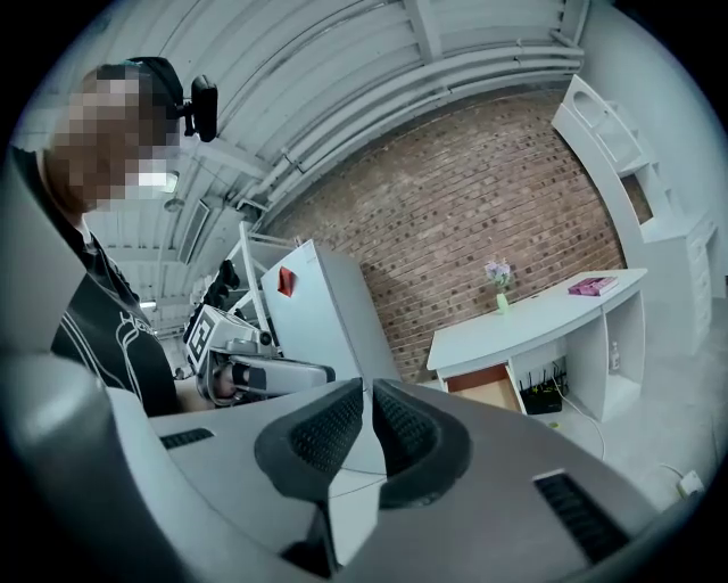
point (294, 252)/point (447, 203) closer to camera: point (294, 252)
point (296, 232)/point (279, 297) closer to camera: point (279, 297)
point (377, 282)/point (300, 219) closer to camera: point (377, 282)
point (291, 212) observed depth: 1.89 m
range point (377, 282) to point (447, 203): 0.88 m
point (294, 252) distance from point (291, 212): 1.23 m
